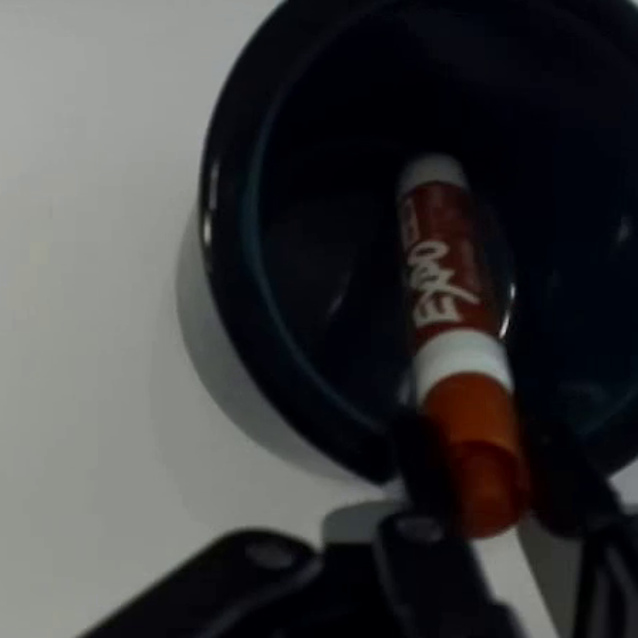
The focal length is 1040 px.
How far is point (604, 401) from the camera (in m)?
0.19
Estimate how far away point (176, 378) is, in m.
0.27
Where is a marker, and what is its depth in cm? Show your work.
Position in the image: (446, 267)
Edges: (413, 353), (499, 339)
Size in pixels = √((499 - 413)² + (353 - 339)²) = 87 px
Real size ≈ 1.5 cm
Distance from the camera = focal length × real size / size in pixels = 1040 × 1.5 / 87 = 17.9 cm
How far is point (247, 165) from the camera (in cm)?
18.0
